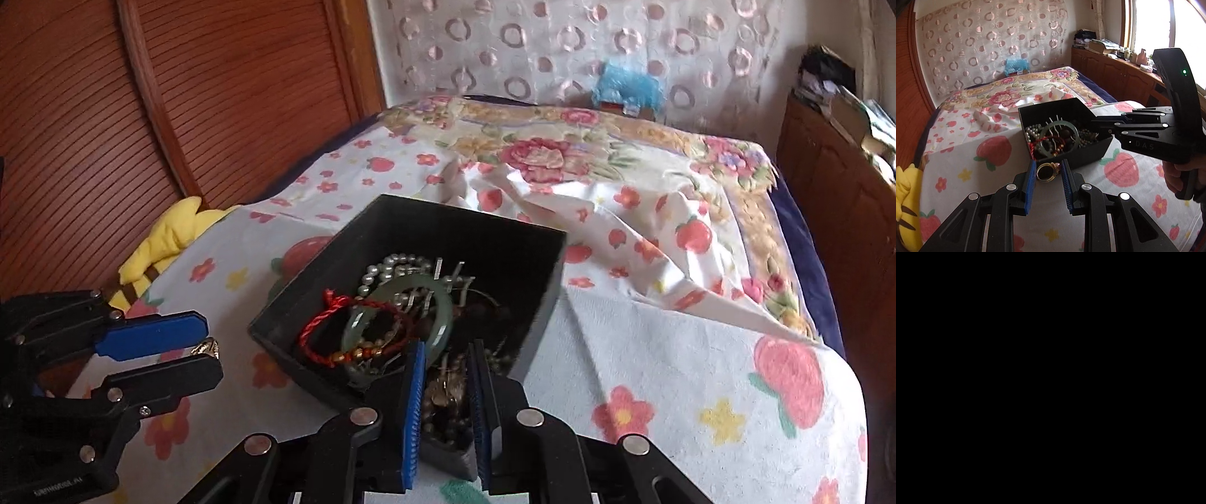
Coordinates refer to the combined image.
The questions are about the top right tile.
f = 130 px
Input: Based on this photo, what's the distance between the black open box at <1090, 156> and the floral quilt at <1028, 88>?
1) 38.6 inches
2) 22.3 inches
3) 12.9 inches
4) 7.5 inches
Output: 1
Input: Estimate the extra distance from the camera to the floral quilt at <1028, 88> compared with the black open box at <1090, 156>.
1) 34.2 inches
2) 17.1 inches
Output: 1
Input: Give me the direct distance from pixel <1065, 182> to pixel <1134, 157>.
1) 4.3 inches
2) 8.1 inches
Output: 2
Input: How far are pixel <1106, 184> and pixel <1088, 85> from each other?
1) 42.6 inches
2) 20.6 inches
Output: 1
